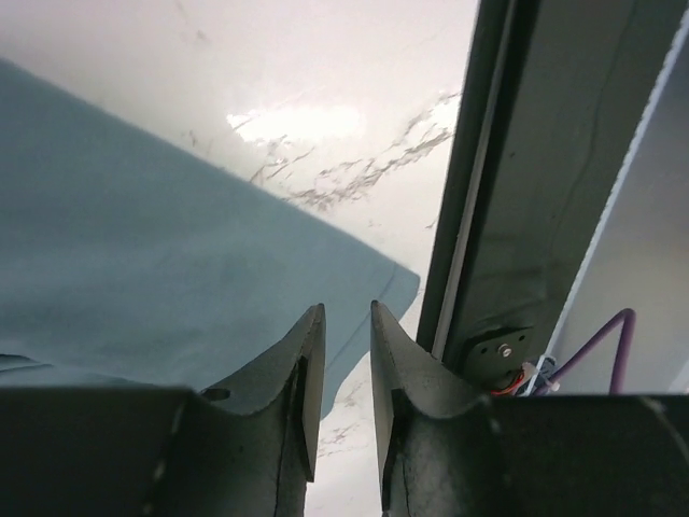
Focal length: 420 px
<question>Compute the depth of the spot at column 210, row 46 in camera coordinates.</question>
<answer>Its depth is about 6.2in.</answer>
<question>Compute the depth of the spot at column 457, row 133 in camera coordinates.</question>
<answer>Its depth is about 9.0in.</answer>
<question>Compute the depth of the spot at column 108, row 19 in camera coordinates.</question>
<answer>Its depth is about 5.6in.</answer>
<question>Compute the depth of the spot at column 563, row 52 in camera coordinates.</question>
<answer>Its depth is about 8.9in.</answer>
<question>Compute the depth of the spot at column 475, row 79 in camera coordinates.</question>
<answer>Its depth is about 8.5in.</answer>
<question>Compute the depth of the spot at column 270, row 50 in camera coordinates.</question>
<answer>Its depth is about 6.6in.</answer>
